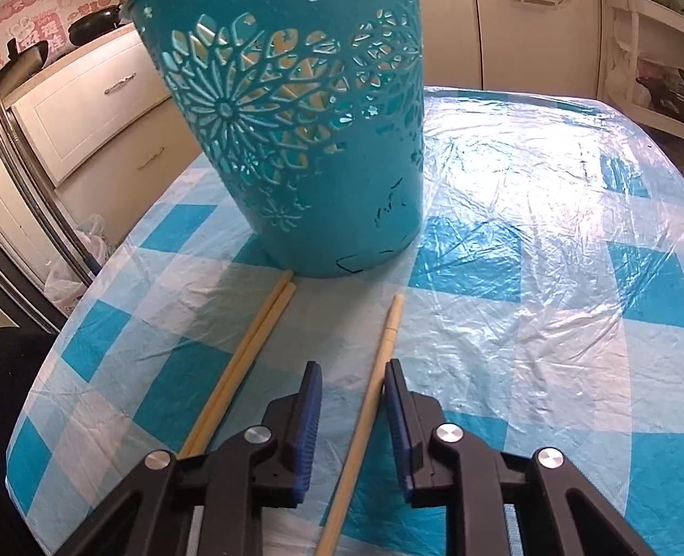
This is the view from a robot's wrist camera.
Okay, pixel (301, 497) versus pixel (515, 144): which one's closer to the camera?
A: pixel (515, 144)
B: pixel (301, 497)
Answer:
B
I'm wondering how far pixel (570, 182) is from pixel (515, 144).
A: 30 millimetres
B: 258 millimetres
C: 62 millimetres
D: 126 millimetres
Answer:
C
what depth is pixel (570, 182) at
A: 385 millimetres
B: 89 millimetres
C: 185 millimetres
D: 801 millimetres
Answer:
C
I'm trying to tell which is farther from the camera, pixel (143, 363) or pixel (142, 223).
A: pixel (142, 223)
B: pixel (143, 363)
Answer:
A
